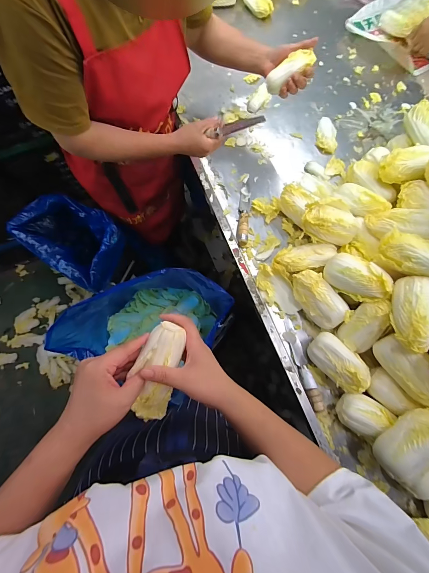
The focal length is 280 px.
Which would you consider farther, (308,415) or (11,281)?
(11,281)

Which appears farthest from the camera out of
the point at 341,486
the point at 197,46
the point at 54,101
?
the point at 197,46

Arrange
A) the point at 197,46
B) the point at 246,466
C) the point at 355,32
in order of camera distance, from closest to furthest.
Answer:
the point at 246,466 < the point at 197,46 < the point at 355,32

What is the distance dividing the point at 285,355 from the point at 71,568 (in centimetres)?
48.8

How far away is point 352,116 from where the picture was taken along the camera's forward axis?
0.824 meters

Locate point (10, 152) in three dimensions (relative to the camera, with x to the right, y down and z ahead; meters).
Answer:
(-0.760, -0.500, 1.042)

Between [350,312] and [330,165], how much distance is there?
0.420 m

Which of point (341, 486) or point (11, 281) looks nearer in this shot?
point (341, 486)

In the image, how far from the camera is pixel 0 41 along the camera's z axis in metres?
0.439

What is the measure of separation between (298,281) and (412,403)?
31.7cm

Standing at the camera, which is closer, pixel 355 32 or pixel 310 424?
pixel 310 424

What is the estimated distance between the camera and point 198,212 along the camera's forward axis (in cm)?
124.7

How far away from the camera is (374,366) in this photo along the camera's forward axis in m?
0.593

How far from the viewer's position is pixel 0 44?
0.442 m

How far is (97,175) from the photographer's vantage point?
0.749 m

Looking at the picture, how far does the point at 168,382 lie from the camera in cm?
35.2

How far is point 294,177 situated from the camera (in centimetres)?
77.0

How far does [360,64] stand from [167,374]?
110.7 cm

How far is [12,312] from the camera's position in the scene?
150.2 centimetres

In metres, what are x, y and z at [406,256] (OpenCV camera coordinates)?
(0.359, -0.055, 0.522)

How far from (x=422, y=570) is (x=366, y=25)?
4.424 feet

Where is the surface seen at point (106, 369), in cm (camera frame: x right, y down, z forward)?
(-12.5, 9.6, 32.4)

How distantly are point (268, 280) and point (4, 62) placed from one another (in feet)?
2.065
